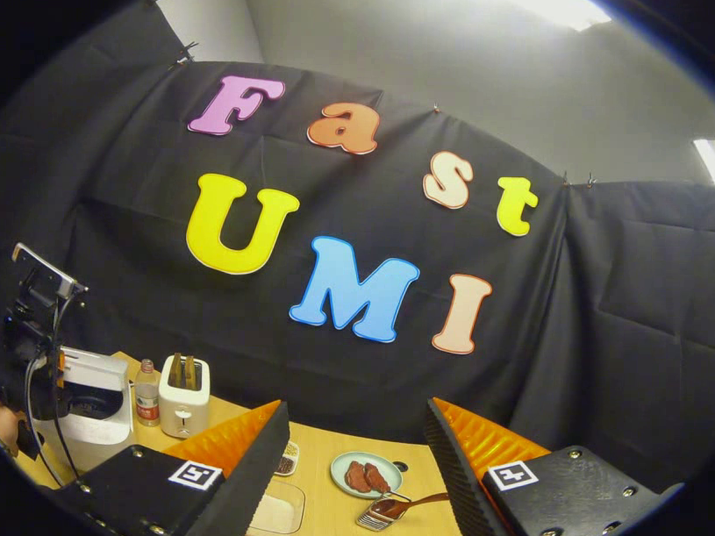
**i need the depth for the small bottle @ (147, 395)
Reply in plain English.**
Along the camera's viewing axis, the small bottle @ (147, 395) is 17.2 inches out.

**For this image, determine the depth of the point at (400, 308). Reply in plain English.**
The point at (400, 308) has a depth from the camera of 34.3 inches.

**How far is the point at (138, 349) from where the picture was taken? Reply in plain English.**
From where the picture was taken, the point at (138, 349) is about 27.5 inches away.

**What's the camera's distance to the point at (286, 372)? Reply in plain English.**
The camera sees the point at (286, 372) at a depth of 31.8 inches.

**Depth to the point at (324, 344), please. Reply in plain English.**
The z-distance from the camera to the point at (324, 344) is 32.7 inches.

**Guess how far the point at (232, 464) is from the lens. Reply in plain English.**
In camera coordinates, the point at (232, 464) has a depth of 2.8 inches.

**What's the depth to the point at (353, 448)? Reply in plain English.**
The point at (353, 448) lies at roughly 26.7 inches from the camera.

